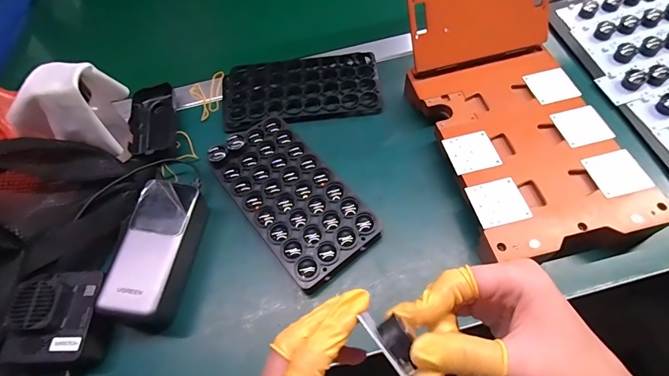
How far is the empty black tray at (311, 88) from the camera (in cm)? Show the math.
Endpoints: (222, 101), (378, 80)
Actual size ≈ 20.3 cm
Apparent size = √((378 − 222)² + (101 − 80)²) = 157 px
Focal length ≈ 370 px
Depth = focal length × actual size / apparent size = 370 × 20.3 / 157 = 47.8 cm
